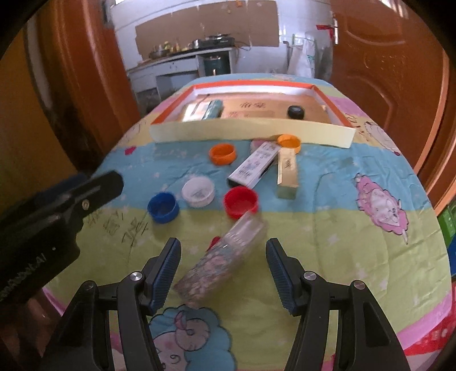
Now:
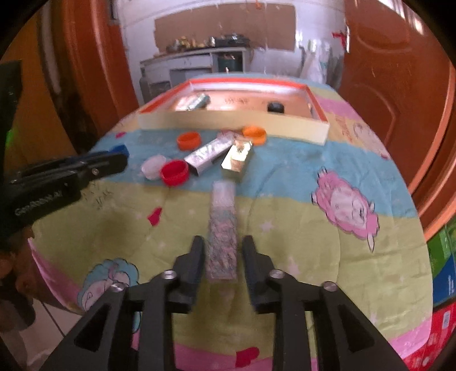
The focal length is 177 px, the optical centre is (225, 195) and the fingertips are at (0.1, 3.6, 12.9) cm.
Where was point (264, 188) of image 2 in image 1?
[318, 201]
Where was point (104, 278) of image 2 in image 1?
[171, 330]
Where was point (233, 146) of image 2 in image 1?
[280, 159]
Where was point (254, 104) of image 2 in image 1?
[272, 108]
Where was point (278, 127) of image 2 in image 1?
[309, 134]
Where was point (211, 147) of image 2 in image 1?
[254, 161]
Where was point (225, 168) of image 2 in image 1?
[281, 184]
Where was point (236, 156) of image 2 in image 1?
[288, 170]
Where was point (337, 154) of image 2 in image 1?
[362, 158]
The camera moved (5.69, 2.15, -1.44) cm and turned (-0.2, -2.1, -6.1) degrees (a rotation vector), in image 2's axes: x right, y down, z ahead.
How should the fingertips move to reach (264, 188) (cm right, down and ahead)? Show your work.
Same point in image 1: (318, 201)
Lens distortion: too large to triangulate
Depth by eye ≈ 16.2 cm
Right of the camera = (x - centre x) × depth / focal length = (264 - 225) × 16.2 / 177 = 3.6 cm
Down from the camera = (y - centre y) × depth / focal length = (188 - 195) × 16.2 / 177 = -0.6 cm
Offset = (right, down, depth) - fingertips = (3.6, -0.6, 16.2) - (0.1, 3.6, 12.9) = (3.5, -4.2, 3.3) cm
Between the fingers? no
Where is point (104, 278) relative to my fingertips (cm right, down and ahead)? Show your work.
Same point in image 1: (171, 330)
Lens distortion: too large to triangulate
Depth by eye ≈ 11.0 cm
Right of the camera ≈ -10.1 cm
Down from the camera ≈ 7.0 cm
Offset = (right, down, depth) - fingertips = (-10.1, 7.0, 11.0) - (0.1, 3.6, 12.9) = (-10.2, 3.4, -1.9) cm
Between the fingers? no
